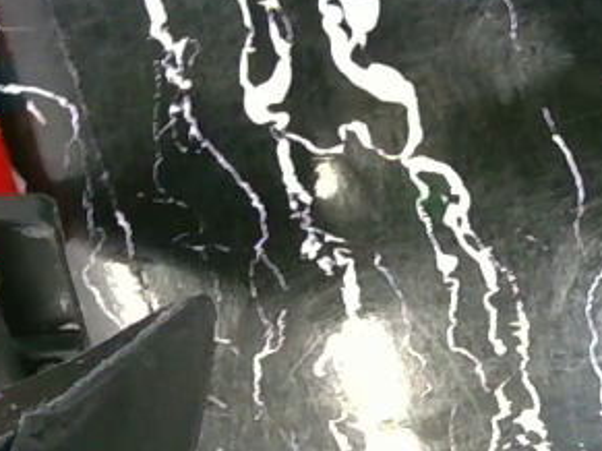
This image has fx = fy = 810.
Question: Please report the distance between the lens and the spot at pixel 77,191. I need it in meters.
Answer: ~0.350 m

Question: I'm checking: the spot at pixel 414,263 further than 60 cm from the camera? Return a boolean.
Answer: false

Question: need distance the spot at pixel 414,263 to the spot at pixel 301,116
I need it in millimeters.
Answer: ~70 mm

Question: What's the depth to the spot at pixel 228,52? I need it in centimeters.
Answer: ~31.4 cm

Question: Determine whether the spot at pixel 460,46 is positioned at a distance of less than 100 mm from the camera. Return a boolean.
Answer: false

